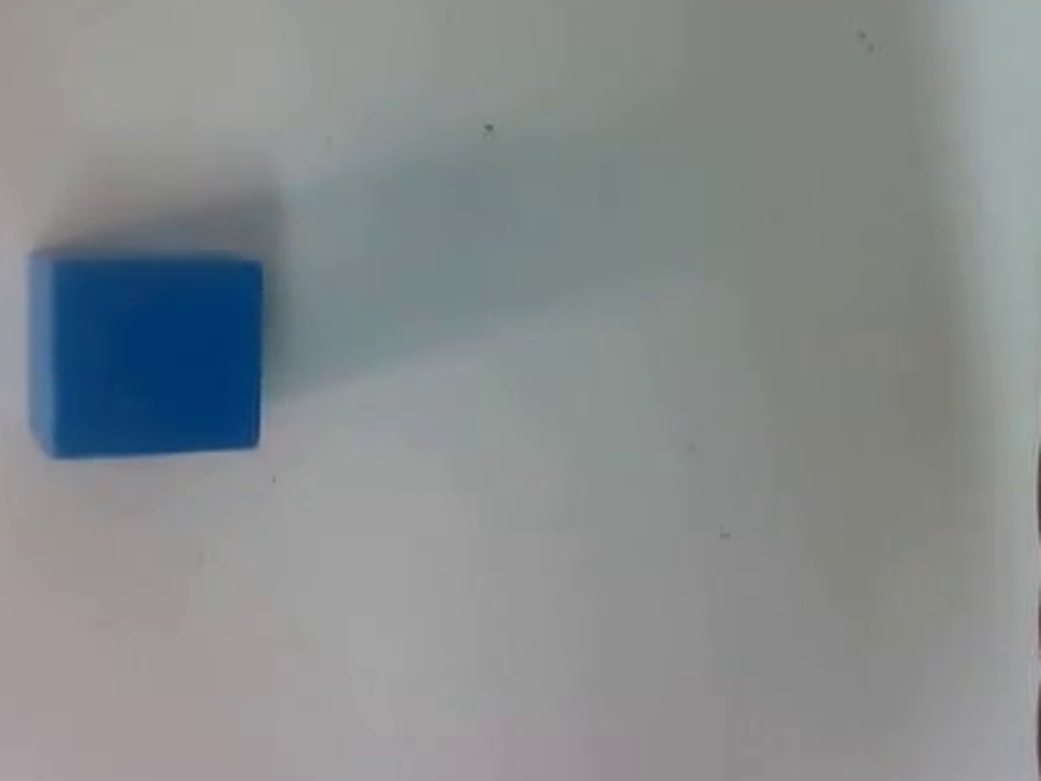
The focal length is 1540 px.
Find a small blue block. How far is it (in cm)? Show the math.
Pixel: (142, 345)
Endpoints: (146, 259), (146, 453)
Span in the image = 453 − 259 = 194 px
True span ≈ 2.8 cm
Depth = focal length × true span ÷ span in the image = 1540 × 2.8 ÷ 194 = 22.2 cm
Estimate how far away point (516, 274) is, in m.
0.280
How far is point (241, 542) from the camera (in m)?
0.258
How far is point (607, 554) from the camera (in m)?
0.290
